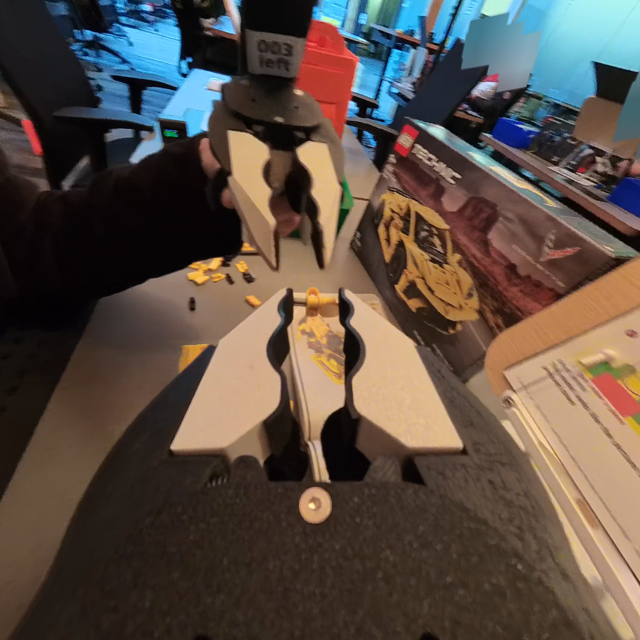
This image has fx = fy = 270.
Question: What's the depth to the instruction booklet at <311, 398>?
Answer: 35.0 cm

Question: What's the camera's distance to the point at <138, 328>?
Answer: 38.4 cm

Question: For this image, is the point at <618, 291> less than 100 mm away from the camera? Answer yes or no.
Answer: no

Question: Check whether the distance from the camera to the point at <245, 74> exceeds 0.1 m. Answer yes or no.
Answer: yes

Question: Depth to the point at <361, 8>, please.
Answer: 426.2 cm

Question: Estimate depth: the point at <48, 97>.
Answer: 81.6 cm

